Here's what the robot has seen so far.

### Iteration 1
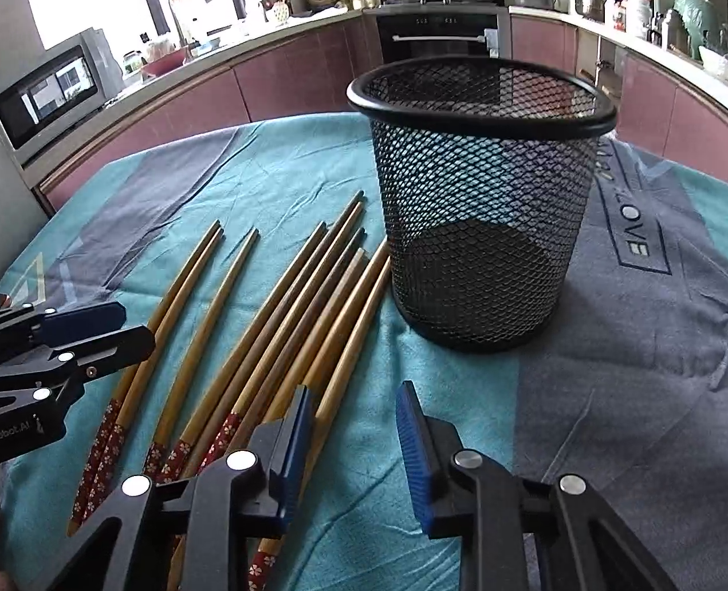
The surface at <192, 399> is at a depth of 13.9 centimetres.
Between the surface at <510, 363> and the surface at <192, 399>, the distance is 13.6 centimetres.
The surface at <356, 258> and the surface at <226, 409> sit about 9.6 centimetres from each other.

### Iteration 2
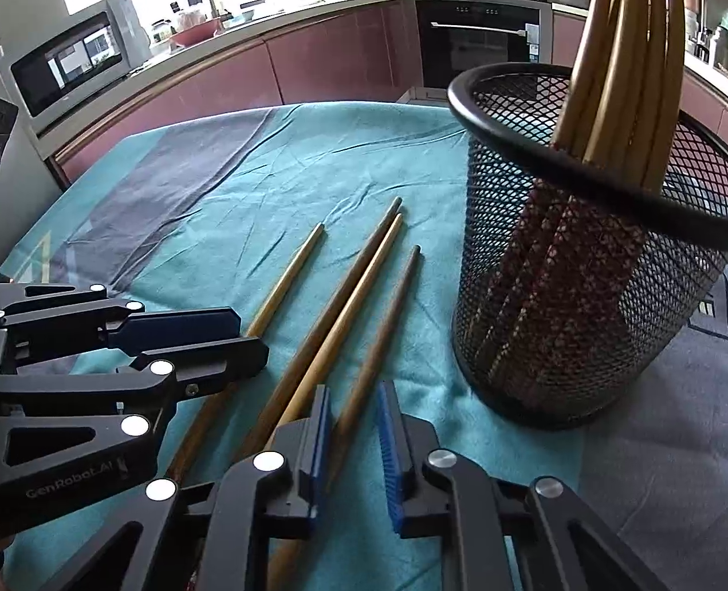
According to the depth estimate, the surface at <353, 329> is 14.4 centimetres from the camera.

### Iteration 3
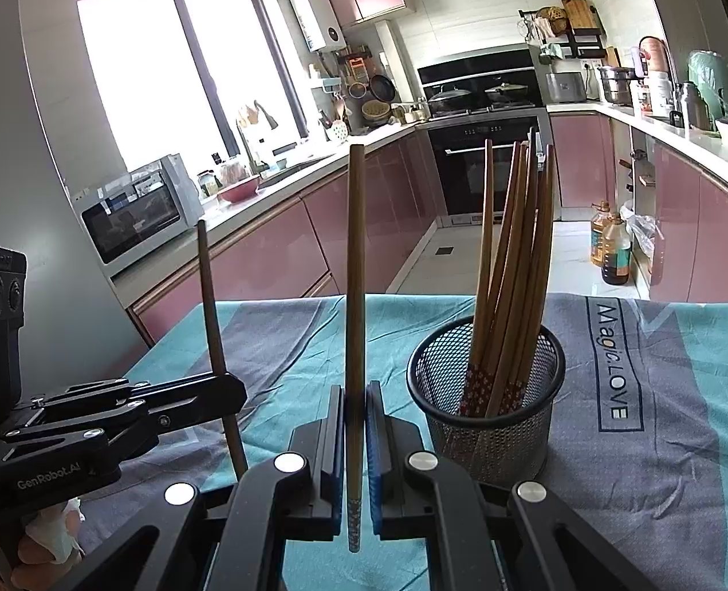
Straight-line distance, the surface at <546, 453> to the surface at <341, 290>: 122.2 centimetres.
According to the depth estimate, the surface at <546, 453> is 20.4 centimetres from the camera.
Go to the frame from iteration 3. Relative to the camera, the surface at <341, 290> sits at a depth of 139.9 centimetres.
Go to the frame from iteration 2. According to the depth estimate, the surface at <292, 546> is 9.0 centimetres from the camera.
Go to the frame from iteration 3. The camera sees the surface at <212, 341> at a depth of 14.1 centimetres.
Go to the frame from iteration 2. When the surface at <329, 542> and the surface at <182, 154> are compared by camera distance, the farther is the surface at <182, 154>.
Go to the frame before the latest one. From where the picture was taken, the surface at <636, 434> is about 9.5 centimetres away.
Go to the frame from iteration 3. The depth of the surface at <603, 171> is 171.3 centimetres.
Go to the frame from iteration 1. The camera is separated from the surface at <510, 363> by 12.9 centimetres.
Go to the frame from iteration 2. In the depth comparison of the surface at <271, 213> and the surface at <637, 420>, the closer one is the surface at <637, 420>.
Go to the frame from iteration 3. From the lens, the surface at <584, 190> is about 184.9 centimetres away.
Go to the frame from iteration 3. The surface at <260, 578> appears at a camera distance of 4.3 centimetres.
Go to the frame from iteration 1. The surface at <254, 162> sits 28.6 centimetres from the camera.
